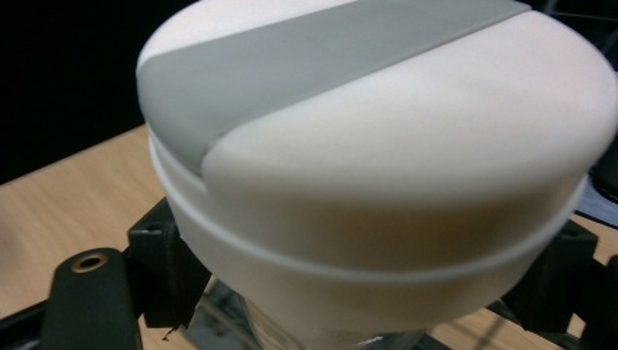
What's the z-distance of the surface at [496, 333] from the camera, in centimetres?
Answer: Approximately 25 centimetres.
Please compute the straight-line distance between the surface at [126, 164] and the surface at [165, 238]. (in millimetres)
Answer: My estimate is 430 millimetres.
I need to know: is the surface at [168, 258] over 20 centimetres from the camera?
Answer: nope
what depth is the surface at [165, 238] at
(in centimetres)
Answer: Close to 7 centimetres.
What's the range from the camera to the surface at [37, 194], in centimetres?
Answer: Roughly 39 centimetres.
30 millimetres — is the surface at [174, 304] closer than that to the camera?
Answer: nope
